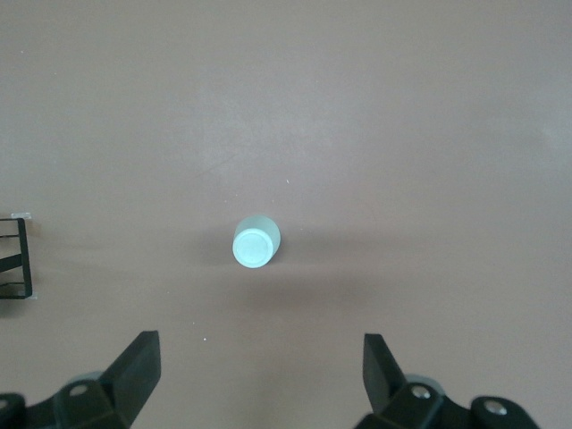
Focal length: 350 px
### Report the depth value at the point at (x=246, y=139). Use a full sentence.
Relative to the camera, the point at (x=246, y=139) sits at a depth of 54.4 cm.

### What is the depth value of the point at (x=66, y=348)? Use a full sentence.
Looking through the camera, the point at (x=66, y=348) is about 58.1 cm away.

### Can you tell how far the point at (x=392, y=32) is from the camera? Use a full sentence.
The scene depth at the point at (x=392, y=32) is 52.8 cm.

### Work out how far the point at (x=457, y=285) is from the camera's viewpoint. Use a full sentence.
The point at (x=457, y=285) has a depth from the camera of 57.8 cm.

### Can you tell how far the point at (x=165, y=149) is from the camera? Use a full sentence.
The range from the camera to the point at (x=165, y=149) is 54.4 cm.

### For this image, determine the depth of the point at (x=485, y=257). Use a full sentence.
The camera sees the point at (x=485, y=257) at a depth of 57.3 cm.

